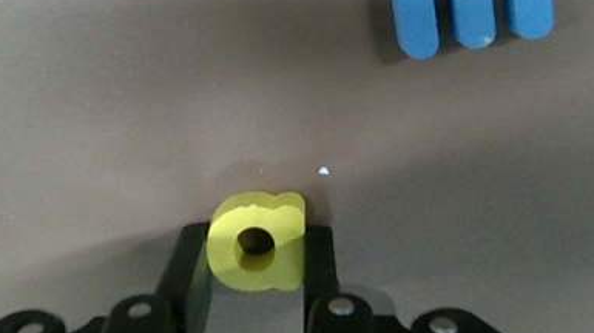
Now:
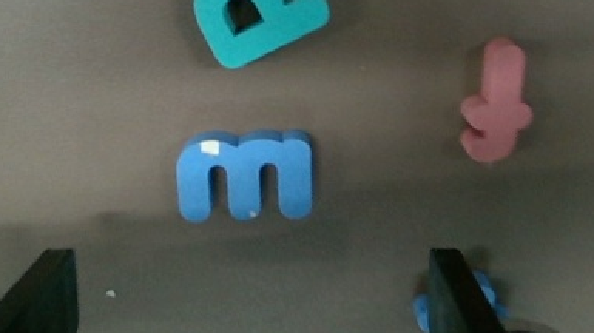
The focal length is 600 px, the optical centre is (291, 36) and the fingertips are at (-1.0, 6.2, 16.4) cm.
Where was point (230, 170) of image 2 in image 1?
out of view
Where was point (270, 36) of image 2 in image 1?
out of view
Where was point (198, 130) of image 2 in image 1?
out of view
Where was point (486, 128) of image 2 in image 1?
out of view
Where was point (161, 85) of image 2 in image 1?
out of view
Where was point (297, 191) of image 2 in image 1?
[535, 4]
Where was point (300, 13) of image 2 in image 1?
out of view
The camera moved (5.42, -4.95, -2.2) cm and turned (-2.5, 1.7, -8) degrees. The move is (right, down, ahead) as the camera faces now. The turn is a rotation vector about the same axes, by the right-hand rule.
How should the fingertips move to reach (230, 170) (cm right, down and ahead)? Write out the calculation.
Match in image 1: out of view, so can't triangulate
Estimated depth ≈ 16.6 cm
Right of the camera = (x - centre x) · depth / focal length = (230 - 291) · 16.6 / 600 = -1.7 cm
Down from the camera = (y - centre y) · depth / focal length = (170 - 36) · 16.6 / 600 = 3.7 cm
Offset = (right, down, depth) - fingertips = (-1.7, 3.7, 16.6) - (-1.0, 6.2, 16.4) = (-0.7, -2.5, 0.2) cm
Is that point where the fingertips would close? no
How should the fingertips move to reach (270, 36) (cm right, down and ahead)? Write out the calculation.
Match in image 1: out of view, so can't triangulate
Estimated depth ≈ 15.5 cm
Right of the camera = (x - centre x) · depth / focal length = (270 - 291) · 15.5 / 600 = -0.5 cm
Down from the camera = (y - centre y) · depth / focal length = (36 - 36) · 15.5 / 600 = 0.0 cm
Offset = (right, down, depth) - fingertips = (-0.5, 0.0, 15.5) - (-1.0, 6.2, 16.4) = (0.5, -6.2, -0.9) cm
Is that point where the fingertips would close? no
